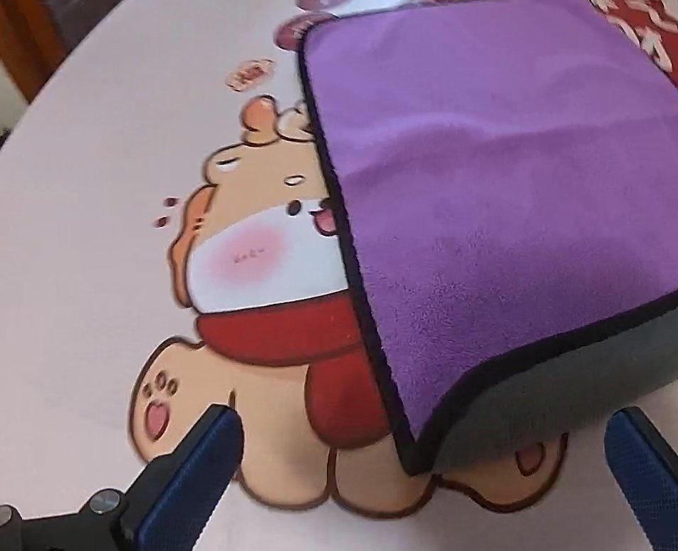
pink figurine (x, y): can't see any pink figurine
camera-to-purple towel at pixel (513, 175) distance (inches): 8.9
